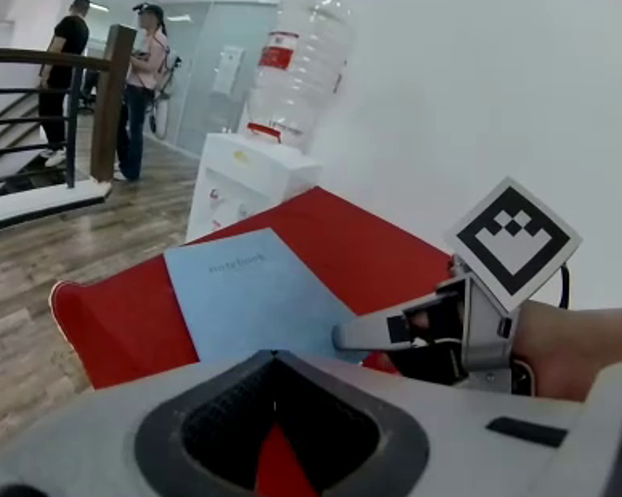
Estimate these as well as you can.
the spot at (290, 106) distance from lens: 23.8 inches
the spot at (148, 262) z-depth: 9.3 inches
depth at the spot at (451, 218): 30.0 inches
